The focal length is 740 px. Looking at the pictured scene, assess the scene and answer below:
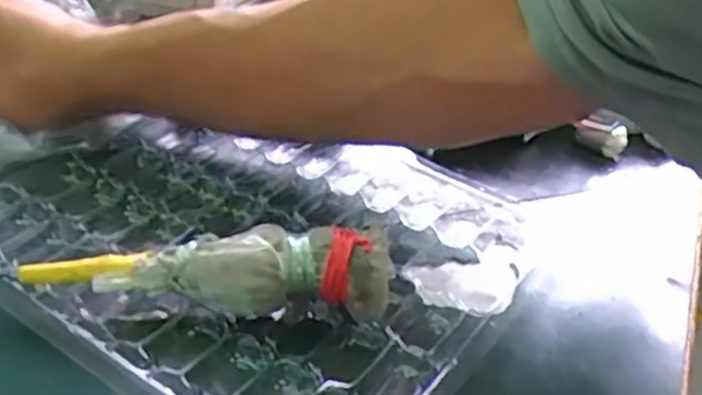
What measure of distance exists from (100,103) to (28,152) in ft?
0.15

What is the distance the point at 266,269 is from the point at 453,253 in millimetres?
109

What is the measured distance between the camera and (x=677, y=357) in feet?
1.04

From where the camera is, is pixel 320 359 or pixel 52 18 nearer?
pixel 320 359

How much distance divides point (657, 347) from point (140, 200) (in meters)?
0.25

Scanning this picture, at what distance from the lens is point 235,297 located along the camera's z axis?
0.950ft

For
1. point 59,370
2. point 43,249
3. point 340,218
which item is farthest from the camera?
point 340,218

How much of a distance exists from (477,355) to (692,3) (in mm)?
151

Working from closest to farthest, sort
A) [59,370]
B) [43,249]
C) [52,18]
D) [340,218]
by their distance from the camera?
[59,370]
[43,249]
[340,218]
[52,18]

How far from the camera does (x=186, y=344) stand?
29.3 cm

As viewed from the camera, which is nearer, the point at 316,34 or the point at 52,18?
the point at 316,34

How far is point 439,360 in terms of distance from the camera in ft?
0.97

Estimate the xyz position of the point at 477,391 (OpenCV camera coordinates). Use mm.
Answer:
(48, 74, 284)

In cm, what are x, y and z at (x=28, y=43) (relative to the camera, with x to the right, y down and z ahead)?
(-16.9, -8.0, 38.6)

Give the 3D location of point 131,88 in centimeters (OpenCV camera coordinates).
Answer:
(-11.8, -5.9, 39.9)

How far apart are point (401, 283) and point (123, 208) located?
14.2cm

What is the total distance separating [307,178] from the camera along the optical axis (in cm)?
40.5

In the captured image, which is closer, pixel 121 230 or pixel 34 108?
pixel 121 230

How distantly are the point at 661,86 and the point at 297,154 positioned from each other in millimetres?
197

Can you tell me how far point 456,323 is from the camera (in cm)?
31.3

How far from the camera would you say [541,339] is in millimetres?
315

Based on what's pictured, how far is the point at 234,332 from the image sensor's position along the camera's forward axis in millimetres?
297

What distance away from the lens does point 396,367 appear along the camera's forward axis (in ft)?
0.96
